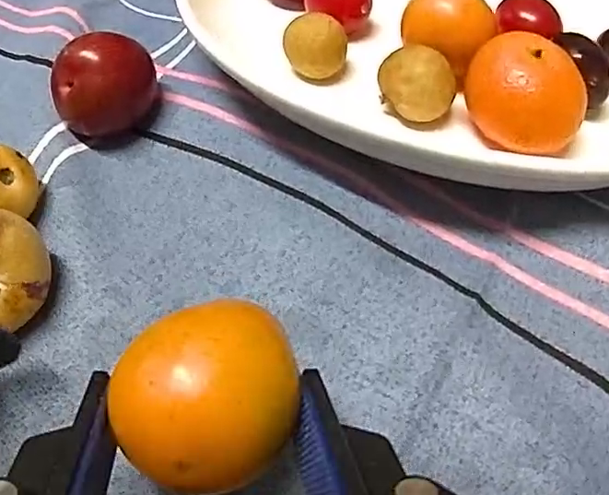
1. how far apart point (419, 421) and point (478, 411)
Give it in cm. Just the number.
1.6
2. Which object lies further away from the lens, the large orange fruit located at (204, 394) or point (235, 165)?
point (235, 165)
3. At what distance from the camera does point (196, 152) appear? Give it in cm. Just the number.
20.3
